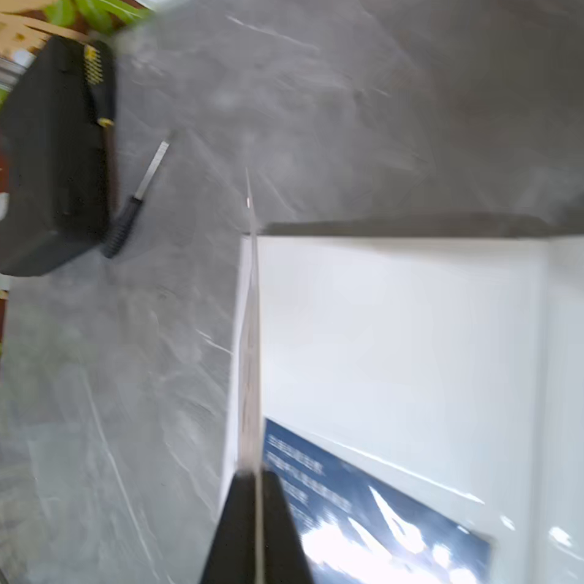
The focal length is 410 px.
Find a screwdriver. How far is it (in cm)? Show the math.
Pixel: (121, 228)
Endpoints: (105, 256), (168, 142)
Size in the image = sqrt((168 - 105)^2 + (256 - 142)^2) = 130 px
True size: about 13.4 cm
Distance = focal length * true size / size in the image = 410 * 13.4 / 130 = 42.3 cm
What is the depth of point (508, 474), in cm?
18.9
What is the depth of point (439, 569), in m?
0.207
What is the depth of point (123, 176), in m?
0.459
